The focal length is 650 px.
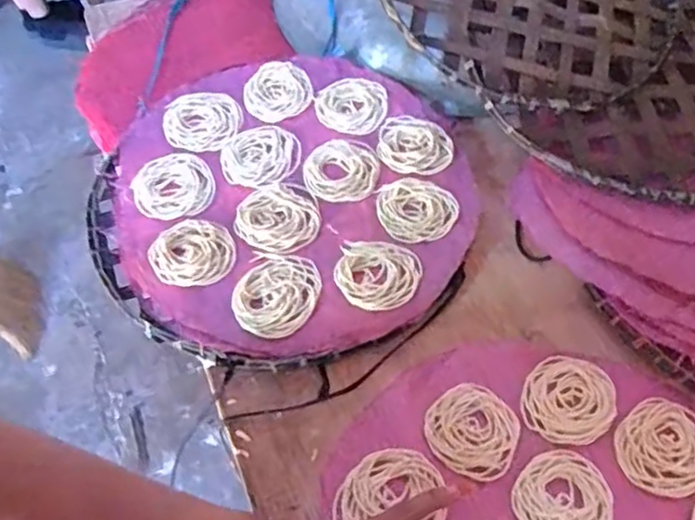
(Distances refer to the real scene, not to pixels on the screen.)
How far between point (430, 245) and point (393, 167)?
0.099 meters

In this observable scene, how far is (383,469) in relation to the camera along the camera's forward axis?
486 mm

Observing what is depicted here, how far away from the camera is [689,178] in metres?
0.613

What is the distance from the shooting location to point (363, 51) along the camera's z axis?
2.418 feet

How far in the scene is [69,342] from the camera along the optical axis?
5.744 ft

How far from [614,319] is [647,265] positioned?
61 millimetres

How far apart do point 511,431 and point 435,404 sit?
0.061 m

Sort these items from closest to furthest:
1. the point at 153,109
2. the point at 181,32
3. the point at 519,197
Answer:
the point at 519,197 < the point at 153,109 < the point at 181,32

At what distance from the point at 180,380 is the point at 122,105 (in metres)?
0.981

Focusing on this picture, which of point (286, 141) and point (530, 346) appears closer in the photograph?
point (530, 346)

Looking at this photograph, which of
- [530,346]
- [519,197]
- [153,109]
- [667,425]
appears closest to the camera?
[667,425]

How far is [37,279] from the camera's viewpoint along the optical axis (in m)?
1.907

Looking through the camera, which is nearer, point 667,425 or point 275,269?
point 667,425

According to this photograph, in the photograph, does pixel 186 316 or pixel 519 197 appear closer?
pixel 186 316

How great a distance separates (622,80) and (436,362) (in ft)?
1.182

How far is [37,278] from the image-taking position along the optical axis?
1912mm

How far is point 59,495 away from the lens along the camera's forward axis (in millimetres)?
383

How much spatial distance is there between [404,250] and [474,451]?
7.57 inches

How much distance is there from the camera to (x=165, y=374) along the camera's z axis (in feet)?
5.266

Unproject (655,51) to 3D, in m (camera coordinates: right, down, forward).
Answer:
(0.334, -0.226, 0.673)

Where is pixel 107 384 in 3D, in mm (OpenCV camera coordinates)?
(-576, 300, 1632)

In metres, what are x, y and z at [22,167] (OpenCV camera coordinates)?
(-1.079, -0.315, 2.241)

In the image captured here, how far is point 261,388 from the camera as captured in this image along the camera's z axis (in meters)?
0.540
